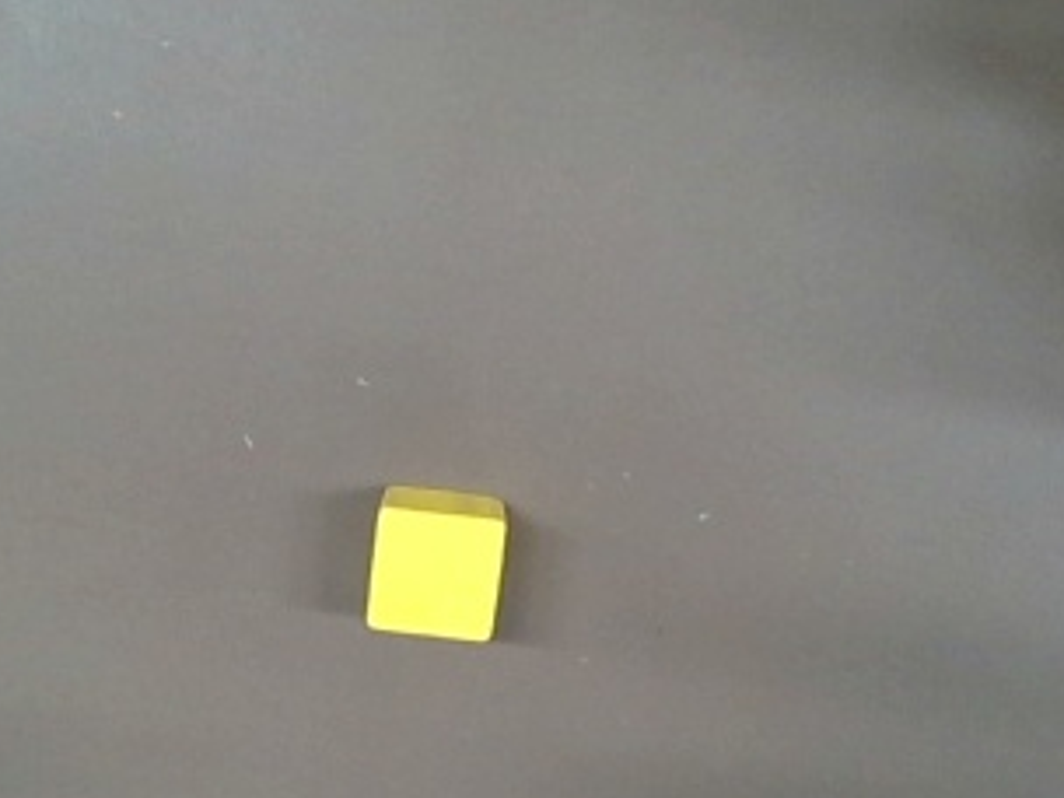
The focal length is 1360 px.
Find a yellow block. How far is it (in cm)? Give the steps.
Position in the image: (442, 540)
Endpoints: (372, 556), (501, 571)
Span in the image = √((501 - 372)² + (571 - 556)²) = 130 px
Real span ≈ 5.0 cm
Depth = focal length × real span / span in the image = 1360 × 5.0 / 130 = 52.3 cm
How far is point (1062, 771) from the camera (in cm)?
57.7
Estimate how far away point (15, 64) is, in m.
0.55
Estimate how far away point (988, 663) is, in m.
0.57
